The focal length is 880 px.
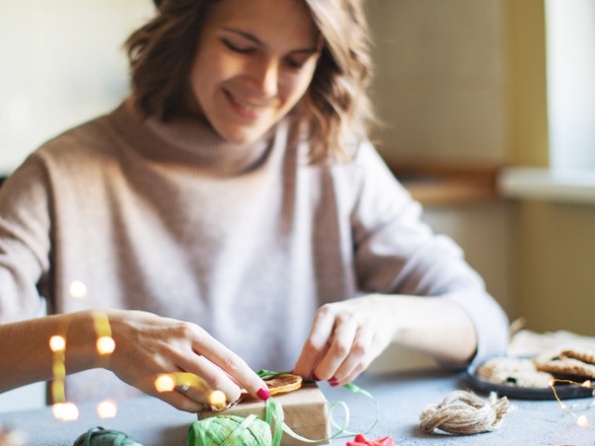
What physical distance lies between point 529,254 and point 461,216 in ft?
0.62

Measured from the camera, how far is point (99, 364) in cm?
96

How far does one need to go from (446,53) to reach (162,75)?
1.18 metres

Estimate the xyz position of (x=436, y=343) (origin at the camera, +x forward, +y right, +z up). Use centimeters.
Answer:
(116, 18, -16)

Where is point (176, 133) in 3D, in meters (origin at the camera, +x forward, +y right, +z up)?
(1.35, -0.19, 0.14)

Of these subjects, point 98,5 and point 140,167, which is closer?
point 140,167

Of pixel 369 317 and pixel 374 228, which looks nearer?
pixel 369 317

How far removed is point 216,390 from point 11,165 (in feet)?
5.51

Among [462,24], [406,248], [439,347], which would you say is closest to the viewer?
[439,347]

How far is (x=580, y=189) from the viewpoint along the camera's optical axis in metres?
1.74

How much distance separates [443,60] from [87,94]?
971mm

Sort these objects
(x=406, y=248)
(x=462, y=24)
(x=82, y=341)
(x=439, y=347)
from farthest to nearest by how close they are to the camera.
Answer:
1. (x=462, y=24)
2. (x=406, y=248)
3. (x=439, y=347)
4. (x=82, y=341)

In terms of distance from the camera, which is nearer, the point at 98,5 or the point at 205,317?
the point at 205,317

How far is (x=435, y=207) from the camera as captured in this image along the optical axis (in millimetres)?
2082

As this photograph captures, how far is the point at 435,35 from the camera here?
2.36 meters

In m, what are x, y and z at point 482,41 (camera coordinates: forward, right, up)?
(2.15, 0.46, 0.45)

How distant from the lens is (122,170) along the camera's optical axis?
135cm

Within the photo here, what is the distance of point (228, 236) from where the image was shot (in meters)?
1.37

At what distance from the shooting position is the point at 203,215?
53.8 inches

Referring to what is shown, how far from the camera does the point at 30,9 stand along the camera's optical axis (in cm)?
236

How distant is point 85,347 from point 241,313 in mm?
441

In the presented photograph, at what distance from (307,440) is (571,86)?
1.27m

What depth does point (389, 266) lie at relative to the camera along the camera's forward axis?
139 cm
